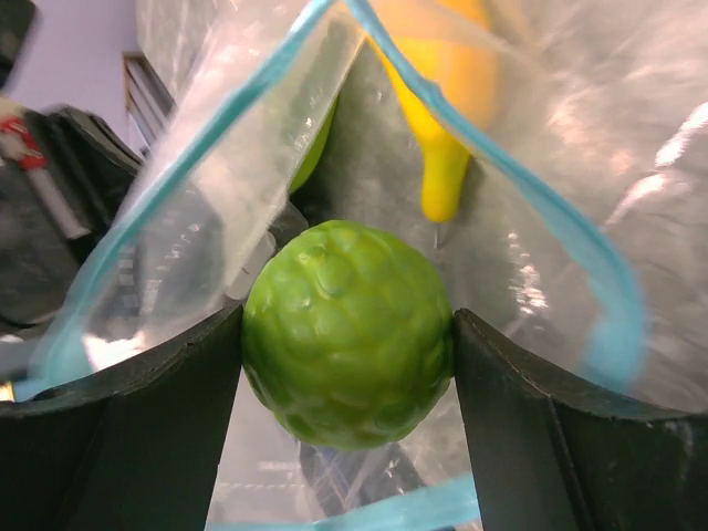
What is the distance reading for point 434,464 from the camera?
0.740 feet

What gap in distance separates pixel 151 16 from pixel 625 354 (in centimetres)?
49.2

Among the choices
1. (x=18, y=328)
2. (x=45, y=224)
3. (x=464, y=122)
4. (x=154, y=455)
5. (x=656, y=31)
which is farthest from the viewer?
(x=18, y=328)

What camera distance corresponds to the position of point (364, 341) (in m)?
0.115

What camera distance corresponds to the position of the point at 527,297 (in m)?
0.158

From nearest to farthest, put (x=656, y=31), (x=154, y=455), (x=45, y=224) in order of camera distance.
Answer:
(x=154, y=455)
(x=656, y=31)
(x=45, y=224)

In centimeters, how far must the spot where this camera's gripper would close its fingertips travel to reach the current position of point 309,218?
13.0

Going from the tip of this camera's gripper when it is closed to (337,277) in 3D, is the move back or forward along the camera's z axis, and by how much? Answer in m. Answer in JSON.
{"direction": "back", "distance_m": 0.029}

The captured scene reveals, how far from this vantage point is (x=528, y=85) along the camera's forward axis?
0.459 feet

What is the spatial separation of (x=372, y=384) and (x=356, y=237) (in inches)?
1.68

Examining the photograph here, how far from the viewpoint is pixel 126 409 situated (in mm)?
75

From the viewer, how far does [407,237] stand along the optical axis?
0.664 feet

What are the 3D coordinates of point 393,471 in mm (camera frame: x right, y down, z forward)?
(18, 125, 259)

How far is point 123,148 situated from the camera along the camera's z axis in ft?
0.671

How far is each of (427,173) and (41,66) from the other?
0.523m

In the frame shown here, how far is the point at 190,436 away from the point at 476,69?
139mm

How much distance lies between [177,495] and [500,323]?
12.5 centimetres

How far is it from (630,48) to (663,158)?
0.102ft

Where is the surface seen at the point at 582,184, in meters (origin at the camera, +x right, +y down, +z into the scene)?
(0.068, -0.024, 0.134)

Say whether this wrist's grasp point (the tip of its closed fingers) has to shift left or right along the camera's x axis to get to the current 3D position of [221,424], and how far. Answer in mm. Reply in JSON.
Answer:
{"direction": "left", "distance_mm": 35}

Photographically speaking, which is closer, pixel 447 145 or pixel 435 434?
pixel 447 145

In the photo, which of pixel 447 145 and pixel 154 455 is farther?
pixel 447 145

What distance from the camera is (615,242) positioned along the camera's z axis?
0.427 feet

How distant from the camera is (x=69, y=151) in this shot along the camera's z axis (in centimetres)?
17.6

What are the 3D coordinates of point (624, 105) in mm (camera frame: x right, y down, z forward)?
(73, -44, 120)

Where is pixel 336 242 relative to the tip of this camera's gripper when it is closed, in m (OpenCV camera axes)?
(-0.002, -0.024, -0.021)

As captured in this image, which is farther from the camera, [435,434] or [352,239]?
[435,434]
